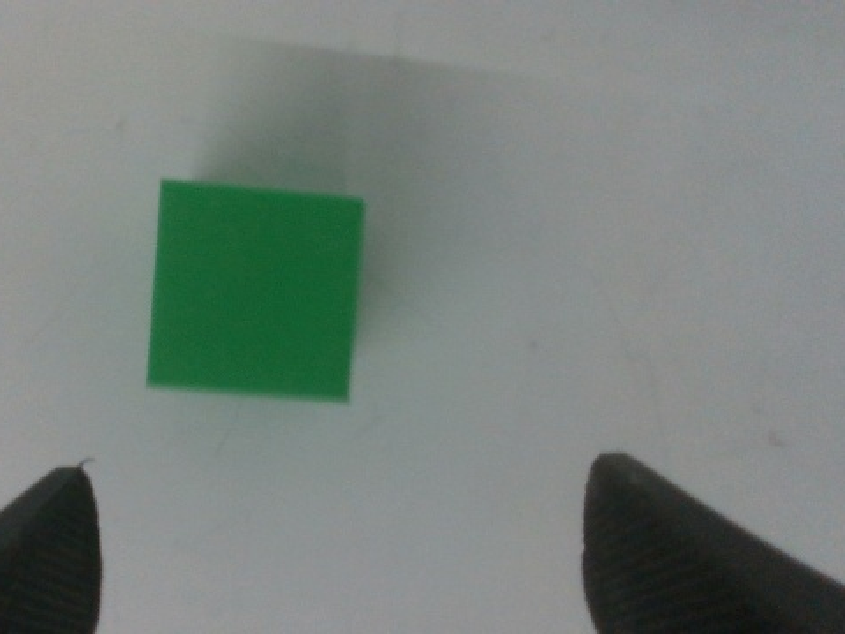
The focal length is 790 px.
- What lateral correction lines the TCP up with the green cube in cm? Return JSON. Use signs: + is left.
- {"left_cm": 1.9}
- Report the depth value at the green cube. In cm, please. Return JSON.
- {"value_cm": 19.1}
